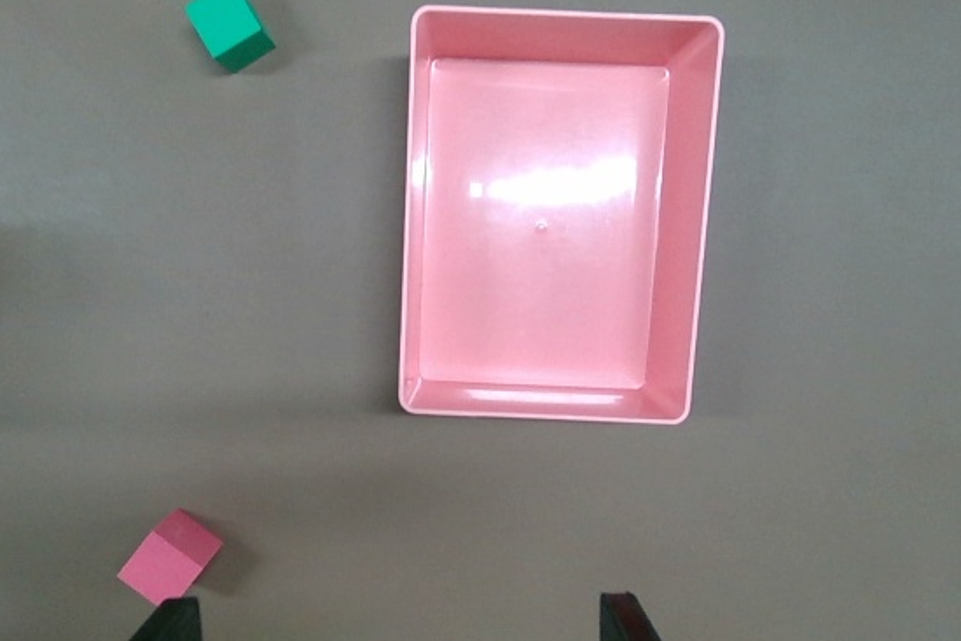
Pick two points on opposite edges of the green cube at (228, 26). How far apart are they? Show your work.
Real span: about 5.1 cm
Edges: (204, 42), (254, 10)
Span in the image = sqrt((254 - 204)^2 + (42 - 10)^2) = 59 px
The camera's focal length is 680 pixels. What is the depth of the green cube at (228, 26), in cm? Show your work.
Distance from the camera = focal length * real span / span in the image = 680 * 5.1 / 59 = 58.8 cm
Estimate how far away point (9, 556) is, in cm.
69.5
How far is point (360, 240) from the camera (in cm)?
64.1
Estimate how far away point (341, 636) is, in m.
0.700
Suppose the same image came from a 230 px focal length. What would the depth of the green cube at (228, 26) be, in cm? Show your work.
Distance from the camera = focal length * real span / span in the image = 230 * 5.1 / 59 = 19.9 cm
